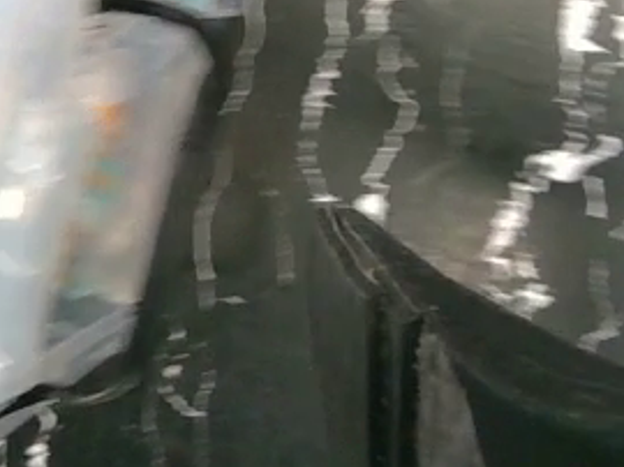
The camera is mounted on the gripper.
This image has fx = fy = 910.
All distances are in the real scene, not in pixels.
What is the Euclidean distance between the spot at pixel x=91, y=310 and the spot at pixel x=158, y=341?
26 mm
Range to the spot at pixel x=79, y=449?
339 mm
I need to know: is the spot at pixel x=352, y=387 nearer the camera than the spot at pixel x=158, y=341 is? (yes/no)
yes
